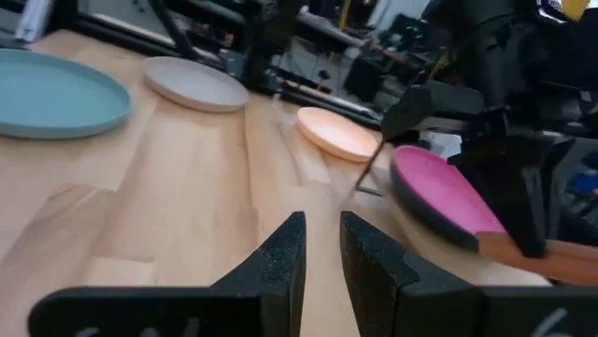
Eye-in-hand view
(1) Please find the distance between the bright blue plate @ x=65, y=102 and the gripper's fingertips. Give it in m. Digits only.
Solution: 0.403
